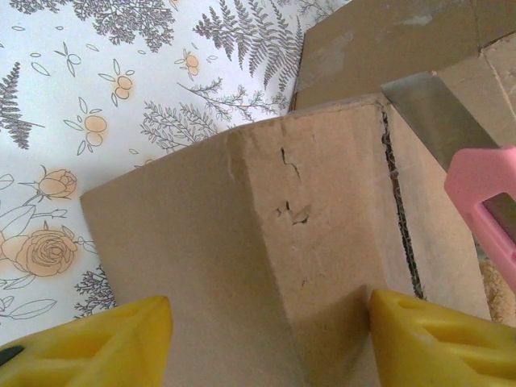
Operator: If this photo were cut into a left photo and a right photo, which one, right or left, would the pink cutter at x=484, y=201 mostly be missing from? Answer in JSON.
Robot: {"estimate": "left"}
Operator: As the camera sees it, are both 'the gripper isn't right of the pink cutter at x=484, y=201' and 'the pink cutter at x=484, y=201 isn't left of the gripper' true? Answer in JSON.
Robot: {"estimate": "yes"}
